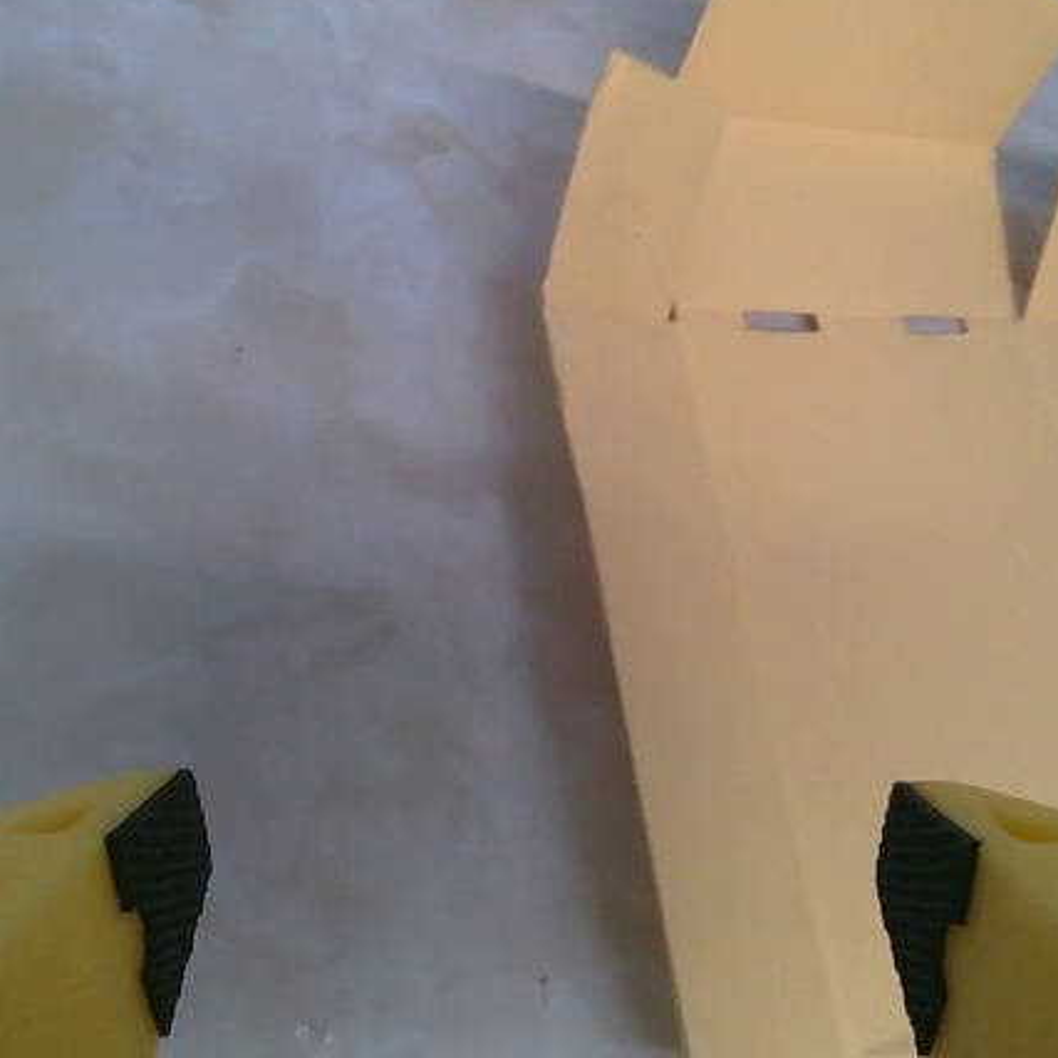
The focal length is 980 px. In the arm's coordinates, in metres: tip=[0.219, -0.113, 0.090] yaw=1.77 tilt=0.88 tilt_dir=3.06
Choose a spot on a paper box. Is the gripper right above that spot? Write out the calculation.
Paper box: pixel (930, 526)
Spot straight below the gripper: (395, 842)
Error right in the picture ≈ 0.116 m
Error up in the picture ≈ 0.067 m
Picture right, in the arm's axes = (cos(yaw), sin(yaw)) = (cos(1.77), sin(1.77)) = (-0.198, 0.980)
Picture up, in the arm's axes = (-sin(yaw), cos(yaw)) = (-0.980, -0.198)
Move = error right * picture right + error up * picture up = 0.116 * (-0.198, 0.980) + 0.067 * (-0.980, -0.198) = (-0.089, 0.100) m
Goal = tip + move = (0.219, -0.113) + (-0.089, 0.100) = (0.130, -0.013) m
Distance to move = sqrt((-0.089)^2 + 0.100^2) = 0.134 m
Lined up (within 0.02 m)? 0.134 >= 0.02, so no
